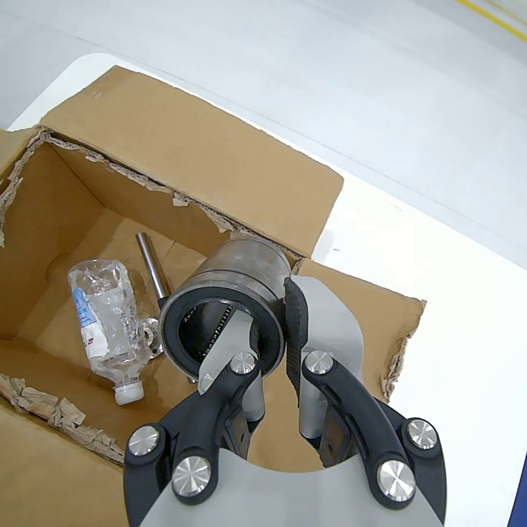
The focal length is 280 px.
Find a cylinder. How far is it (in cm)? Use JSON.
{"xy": [239, 280], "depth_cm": 11.4}
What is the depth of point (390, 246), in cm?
47.7
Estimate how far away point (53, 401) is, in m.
0.237
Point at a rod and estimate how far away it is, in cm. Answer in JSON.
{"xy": [149, 261], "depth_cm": 39.2}
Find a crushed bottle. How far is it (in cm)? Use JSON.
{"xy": [102, 314], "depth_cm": 33.4}
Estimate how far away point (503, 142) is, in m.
1.453
